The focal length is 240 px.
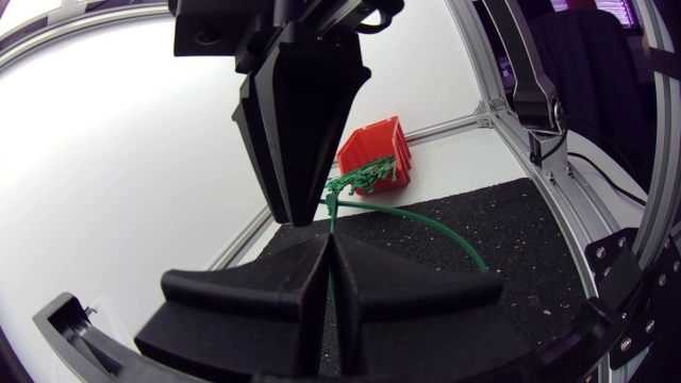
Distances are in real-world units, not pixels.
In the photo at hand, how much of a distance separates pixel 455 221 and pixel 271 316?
383 mm

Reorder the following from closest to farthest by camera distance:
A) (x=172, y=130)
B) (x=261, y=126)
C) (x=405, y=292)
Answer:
(x=405, y=292)
(x=261, y=126)
(x=172, y=130)

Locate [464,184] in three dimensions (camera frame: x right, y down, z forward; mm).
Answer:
(274, 23, 440)

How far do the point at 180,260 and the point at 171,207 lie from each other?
0.13m

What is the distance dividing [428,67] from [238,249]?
764 mm

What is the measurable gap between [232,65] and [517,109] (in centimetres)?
84.4

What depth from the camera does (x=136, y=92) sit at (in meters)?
0.43

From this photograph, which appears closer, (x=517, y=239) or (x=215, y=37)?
(x=215, y=37)

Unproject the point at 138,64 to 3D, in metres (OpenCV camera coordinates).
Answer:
(-0.506, -0.288, 0.437)

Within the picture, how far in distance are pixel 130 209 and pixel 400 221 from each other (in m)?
0.57

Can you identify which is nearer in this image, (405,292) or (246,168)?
(405,292)

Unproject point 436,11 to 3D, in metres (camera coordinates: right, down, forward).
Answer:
(0.320, -0.489, 0.556)

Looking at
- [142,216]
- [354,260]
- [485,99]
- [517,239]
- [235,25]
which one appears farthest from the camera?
[485,99]

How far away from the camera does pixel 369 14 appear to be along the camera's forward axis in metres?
0.08

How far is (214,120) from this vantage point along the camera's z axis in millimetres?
653

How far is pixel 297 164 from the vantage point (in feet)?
0.36

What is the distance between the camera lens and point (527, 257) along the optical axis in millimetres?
214

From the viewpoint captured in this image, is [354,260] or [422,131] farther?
[422,131]

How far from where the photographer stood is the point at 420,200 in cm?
47.2

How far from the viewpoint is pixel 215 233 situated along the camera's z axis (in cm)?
58.0

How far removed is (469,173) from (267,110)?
0.49 m

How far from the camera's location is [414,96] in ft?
2.34

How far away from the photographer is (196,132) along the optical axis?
0.59m
